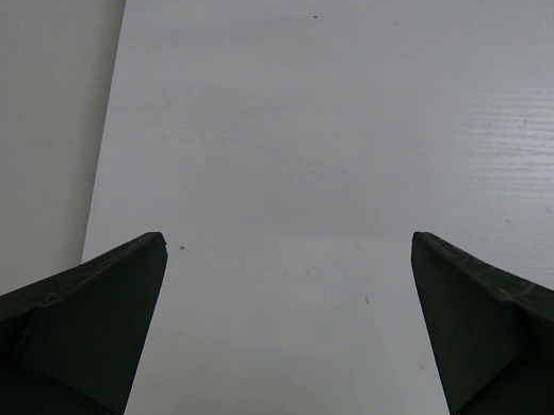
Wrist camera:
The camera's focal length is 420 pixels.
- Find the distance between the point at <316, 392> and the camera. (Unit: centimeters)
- 28.6 centimeters
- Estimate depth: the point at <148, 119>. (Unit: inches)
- 14.2 inches
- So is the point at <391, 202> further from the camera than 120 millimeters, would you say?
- yep
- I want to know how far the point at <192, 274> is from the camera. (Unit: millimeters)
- 328 millimeters
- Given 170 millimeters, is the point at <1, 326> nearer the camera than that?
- yep
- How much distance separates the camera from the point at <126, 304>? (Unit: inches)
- 4.9 inches
